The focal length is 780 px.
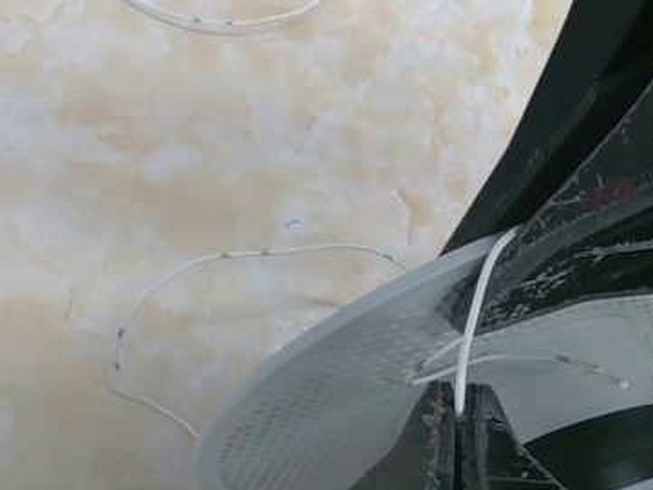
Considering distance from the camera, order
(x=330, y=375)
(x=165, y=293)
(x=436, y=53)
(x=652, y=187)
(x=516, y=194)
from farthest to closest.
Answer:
(x=436, y=53) > (x=165, y=293) > (x=330, y=375) > (x=516, y=194) > (x=652, y=187)

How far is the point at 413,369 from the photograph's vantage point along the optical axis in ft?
0.609

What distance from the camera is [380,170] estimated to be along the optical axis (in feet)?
1.210

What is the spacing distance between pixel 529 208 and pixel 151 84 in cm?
25.8

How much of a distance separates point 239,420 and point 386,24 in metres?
0.265

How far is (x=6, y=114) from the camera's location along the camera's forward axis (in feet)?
1.150

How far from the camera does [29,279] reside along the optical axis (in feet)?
1.074

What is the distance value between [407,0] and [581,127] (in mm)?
298

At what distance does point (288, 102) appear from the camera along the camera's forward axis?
0.374m

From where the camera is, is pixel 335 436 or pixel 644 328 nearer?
pixel 644 328

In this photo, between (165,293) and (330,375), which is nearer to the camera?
(330,375)

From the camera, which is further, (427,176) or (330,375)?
(427,176)

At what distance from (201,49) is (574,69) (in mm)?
275

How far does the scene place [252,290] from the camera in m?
0.339

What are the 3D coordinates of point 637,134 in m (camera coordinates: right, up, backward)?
(0.046, 0.017, -0.112)

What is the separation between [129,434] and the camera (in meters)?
0.311

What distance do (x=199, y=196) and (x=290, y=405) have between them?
179mm

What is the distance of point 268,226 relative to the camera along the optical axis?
1.150 ft

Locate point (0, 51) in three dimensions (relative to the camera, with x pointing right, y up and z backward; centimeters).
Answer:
(-13.4, 8.0, -36.1)

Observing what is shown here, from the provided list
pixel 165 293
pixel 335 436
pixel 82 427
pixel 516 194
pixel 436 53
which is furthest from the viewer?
pixel 436 53

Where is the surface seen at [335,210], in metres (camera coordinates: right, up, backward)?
(0.005, 0.015, -0.358)

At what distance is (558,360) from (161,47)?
0.836ft

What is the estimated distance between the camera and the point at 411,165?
37.3cm
